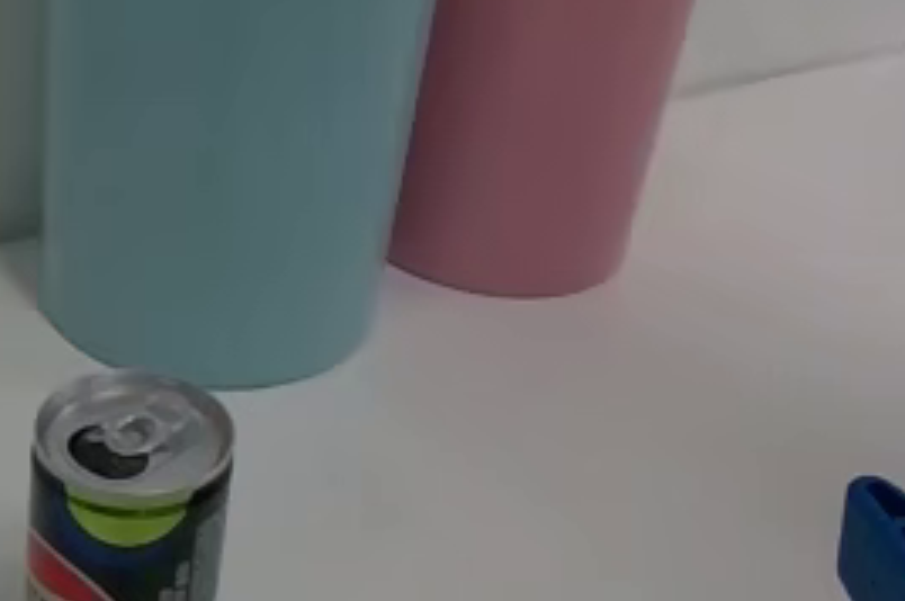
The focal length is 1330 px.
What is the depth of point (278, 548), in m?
0.46
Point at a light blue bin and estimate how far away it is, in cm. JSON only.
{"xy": [241, 18], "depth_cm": 47.5}
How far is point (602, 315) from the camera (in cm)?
64.0
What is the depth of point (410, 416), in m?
0.54
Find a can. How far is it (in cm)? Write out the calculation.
Pixel: (126, 504)
Opposite edges: (29, 568), (218, 580)
Apparent size = √((218 - 29)² + (580 - 568)²) = 189 px
Real size ≈ 5.0 cm
Distance = focal length · real size / apparent size = 1330 · 5.0 / 189 = 35.2 cm
